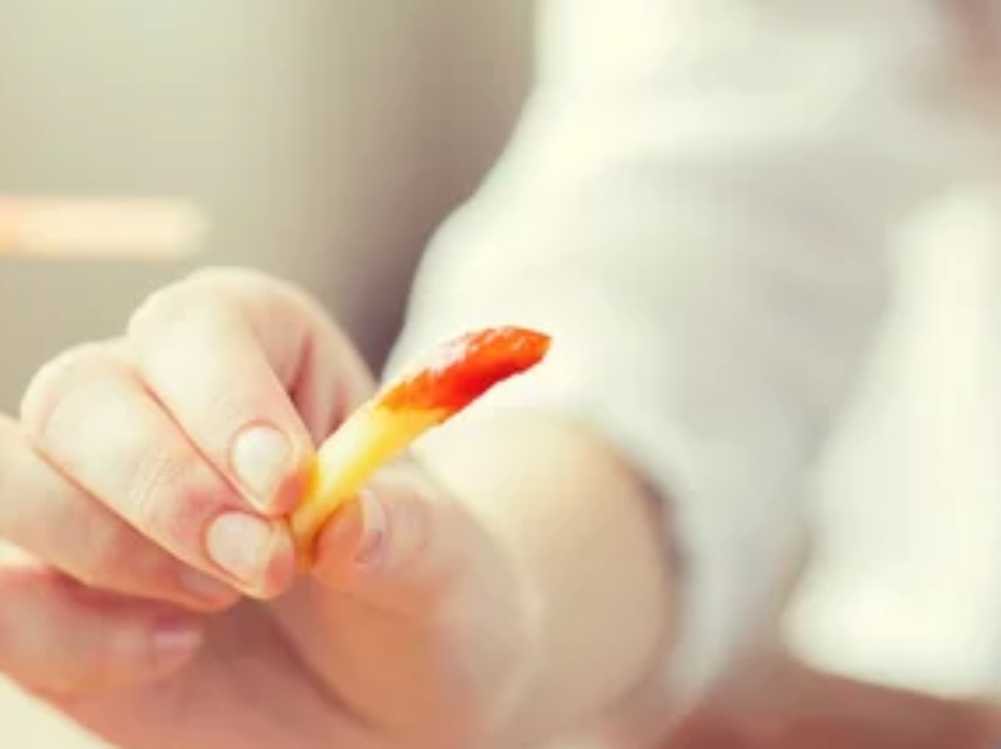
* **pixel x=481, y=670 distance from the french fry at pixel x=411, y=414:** 6 in
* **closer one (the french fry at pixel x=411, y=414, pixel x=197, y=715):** the french fry at pixel x=411, y=414
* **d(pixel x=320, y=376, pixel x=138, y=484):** 3 in
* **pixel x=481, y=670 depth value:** 34 in
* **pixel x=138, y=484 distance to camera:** 30 in
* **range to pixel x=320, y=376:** 32 in
